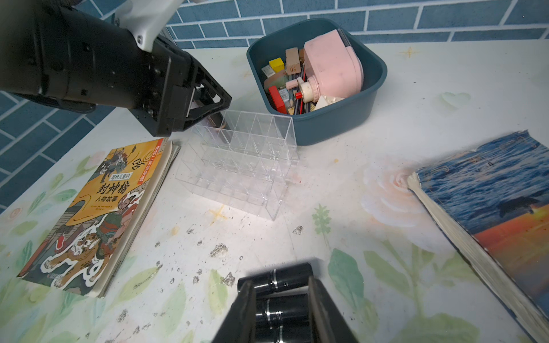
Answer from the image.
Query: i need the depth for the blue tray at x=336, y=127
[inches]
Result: 11 inches
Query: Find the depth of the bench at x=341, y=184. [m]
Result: 0.25 metres
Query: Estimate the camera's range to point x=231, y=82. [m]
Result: 0.44 metres
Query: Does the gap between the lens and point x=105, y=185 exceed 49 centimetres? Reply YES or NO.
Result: NO
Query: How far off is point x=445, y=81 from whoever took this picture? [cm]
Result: 30 centimetres
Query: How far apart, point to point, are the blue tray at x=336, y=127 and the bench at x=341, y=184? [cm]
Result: 8 centimetres
